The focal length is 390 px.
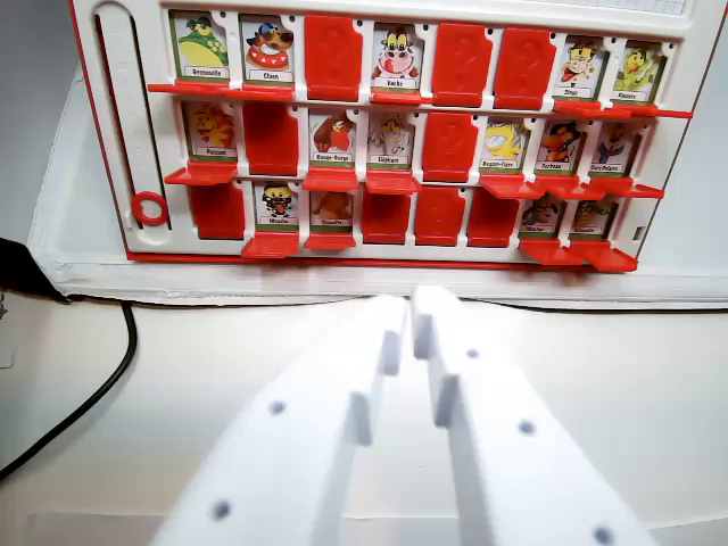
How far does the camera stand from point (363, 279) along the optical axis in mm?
248

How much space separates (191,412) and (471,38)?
24.9 centimetres

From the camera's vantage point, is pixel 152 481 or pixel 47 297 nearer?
pixel 152 481

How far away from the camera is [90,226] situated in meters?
0.248

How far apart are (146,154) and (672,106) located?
0.922 feet

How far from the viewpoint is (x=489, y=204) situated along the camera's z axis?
0.231m

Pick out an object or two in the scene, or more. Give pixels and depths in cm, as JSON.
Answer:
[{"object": "game board", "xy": [393, 131], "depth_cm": 21.7}, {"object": "tabletop", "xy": [205, 375], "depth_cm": 23.4}, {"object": "exposed brown-character card", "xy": [332, 137], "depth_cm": 21.3}]

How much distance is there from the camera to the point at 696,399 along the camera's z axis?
251mm

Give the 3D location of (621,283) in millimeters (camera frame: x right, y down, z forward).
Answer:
(168, 17, 260)

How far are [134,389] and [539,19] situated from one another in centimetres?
29.1

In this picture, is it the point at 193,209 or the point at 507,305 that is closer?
the point at 193,209

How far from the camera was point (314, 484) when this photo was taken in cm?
5.1

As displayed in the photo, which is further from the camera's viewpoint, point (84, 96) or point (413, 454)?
point (84, 96)

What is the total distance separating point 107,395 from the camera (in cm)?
22.6

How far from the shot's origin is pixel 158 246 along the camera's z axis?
231 millimetres

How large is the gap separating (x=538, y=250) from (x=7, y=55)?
1.094 ft

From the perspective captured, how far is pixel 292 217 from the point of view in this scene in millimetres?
237

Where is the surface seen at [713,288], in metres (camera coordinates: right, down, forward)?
(0.238, 0.021, 0.268)
